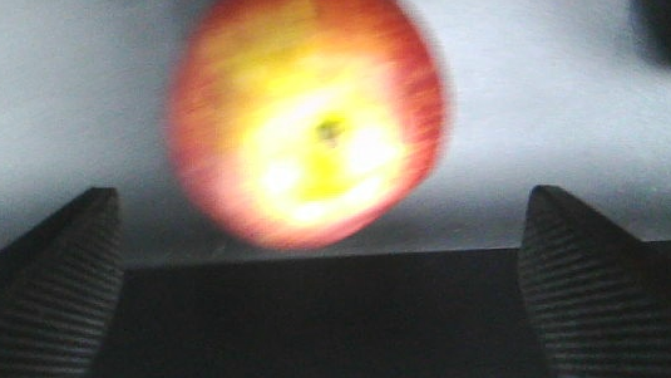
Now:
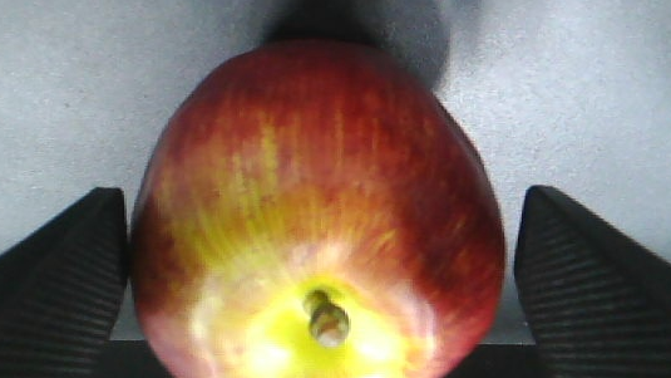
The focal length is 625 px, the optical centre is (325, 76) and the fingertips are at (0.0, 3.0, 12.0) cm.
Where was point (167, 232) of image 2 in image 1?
[218, 71]
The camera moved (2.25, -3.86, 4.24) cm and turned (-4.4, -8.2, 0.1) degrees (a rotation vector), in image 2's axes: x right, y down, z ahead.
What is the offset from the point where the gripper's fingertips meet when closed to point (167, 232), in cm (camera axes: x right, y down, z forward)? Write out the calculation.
Same point in image 1: (218, 71)
Lens distortion: small
Without the rotation = (218, 71) rotated by (4.4, 8.2, -0.1) degrees = (308, 23)
Parallax in y = 23 - 232 = -209 px
Pixels from centre = 23 - 76 = -53 px
Depth = (focal length · move down - pixels from centre · move ahead) / parallax = (625 · (-3.86) - (-53) · 4.24) / (-209) = (-2412.5 - (-224.72)) / (-209) = -2187.78 / (-209) = 10.5 cm
Right of the camera = (x - centre x) · depth / focal length = (167 - 325) · 10.5 / 625 = -2.7 cm
Down from the camera = (y - centre y) · depth / focal length = (232 - 76) · 10.5 / 625 = 2.6 cm
From the fingertips = (right, down, depth) - fingertips = (-2.7, 2.6, 10.5) - (0.0, 3.0, 12.0) = (-2.7, -0.4, -1.5) cm
Between the fingers? maybe
